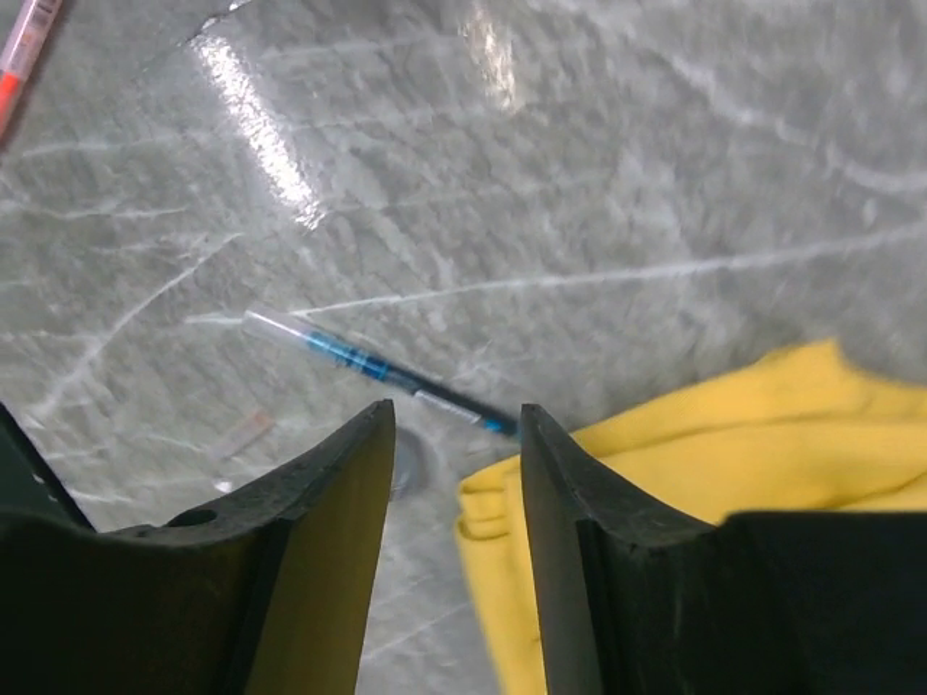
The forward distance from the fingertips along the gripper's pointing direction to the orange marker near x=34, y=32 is 6.3 inches.
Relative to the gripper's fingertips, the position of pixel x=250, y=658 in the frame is lower.
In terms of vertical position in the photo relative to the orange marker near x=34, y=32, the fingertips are further down.
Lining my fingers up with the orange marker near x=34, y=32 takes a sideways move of 6.8 inches to the left.
